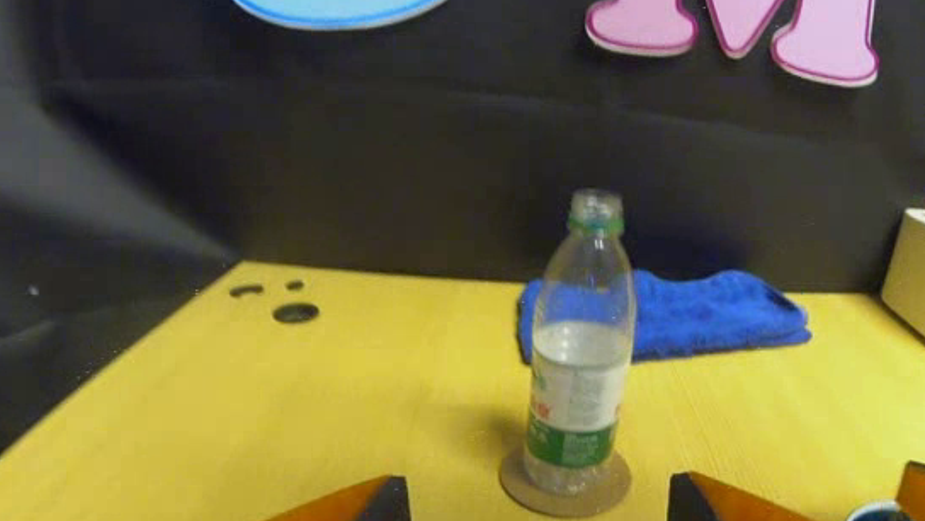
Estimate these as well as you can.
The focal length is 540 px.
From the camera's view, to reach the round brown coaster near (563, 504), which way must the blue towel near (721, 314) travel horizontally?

left

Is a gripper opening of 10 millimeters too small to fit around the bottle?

yes

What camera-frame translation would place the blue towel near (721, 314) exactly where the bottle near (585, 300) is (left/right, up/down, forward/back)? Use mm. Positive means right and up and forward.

[-84, 27, -124]

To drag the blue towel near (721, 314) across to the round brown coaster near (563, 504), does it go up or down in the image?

down

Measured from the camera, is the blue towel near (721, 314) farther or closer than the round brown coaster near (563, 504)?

farther

